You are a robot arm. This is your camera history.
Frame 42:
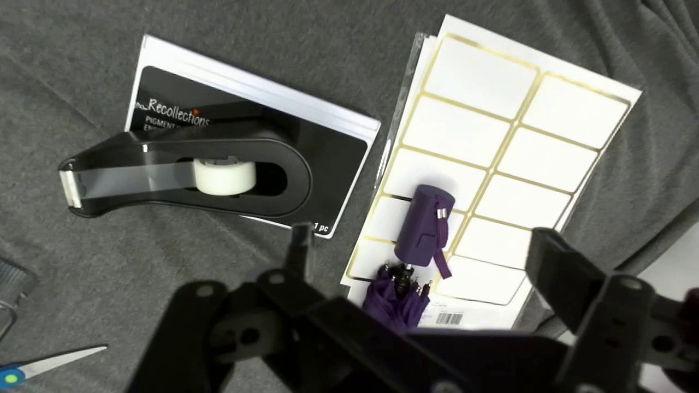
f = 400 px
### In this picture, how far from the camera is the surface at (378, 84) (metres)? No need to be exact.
0.35

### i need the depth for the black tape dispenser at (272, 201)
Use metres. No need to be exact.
0.30

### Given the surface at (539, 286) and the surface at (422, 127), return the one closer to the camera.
surface at (539, 286)

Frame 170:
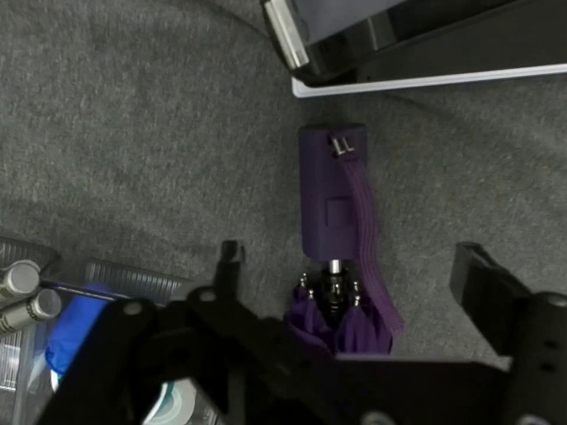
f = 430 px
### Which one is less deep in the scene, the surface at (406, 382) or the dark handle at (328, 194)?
surface at (406, 382)

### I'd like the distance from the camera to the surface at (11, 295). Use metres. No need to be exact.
0.20

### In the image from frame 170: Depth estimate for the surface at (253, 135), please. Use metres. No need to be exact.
0.26

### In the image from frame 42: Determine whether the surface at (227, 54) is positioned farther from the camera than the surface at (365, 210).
Nope.

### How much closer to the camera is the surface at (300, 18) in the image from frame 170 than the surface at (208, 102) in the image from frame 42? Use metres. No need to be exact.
0.17

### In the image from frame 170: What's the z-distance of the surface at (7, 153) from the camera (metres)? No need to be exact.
0.25

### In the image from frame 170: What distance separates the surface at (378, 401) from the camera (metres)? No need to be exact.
0.07

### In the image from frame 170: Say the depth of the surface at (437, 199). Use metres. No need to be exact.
0.27

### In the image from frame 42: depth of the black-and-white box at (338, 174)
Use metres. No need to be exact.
0.37

